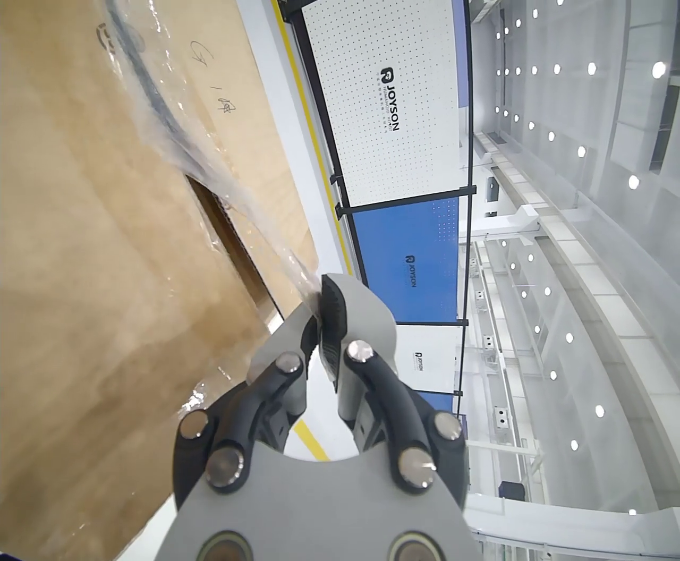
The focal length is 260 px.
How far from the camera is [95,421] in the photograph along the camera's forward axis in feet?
0.271

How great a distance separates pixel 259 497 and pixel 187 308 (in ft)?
0.282

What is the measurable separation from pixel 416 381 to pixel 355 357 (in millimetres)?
4001

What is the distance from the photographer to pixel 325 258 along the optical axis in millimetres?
2107

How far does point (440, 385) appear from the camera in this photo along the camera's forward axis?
3492mm

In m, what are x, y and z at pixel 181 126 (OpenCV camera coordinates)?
(-0.067, -0.068, 0.111)

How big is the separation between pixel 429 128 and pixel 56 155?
2260 mm

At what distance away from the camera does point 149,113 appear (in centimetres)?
9.9

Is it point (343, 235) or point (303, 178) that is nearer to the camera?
point (303, 178)

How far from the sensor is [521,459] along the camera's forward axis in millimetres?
4293

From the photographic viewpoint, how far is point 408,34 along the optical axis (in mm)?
1584

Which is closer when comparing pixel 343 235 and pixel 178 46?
pixel 178 46

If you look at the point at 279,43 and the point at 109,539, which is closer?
the point at 109,539

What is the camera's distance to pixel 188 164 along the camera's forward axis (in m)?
0.115

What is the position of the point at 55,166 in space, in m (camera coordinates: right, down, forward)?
(-0.086, -0.035, 0.073)

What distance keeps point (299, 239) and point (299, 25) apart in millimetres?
2430

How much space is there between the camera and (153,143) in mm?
102

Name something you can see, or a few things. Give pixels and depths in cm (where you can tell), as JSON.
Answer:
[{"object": "clear tape", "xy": [248, 211]}, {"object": "cardboard box", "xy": [102, 276], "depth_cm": 8.6}]
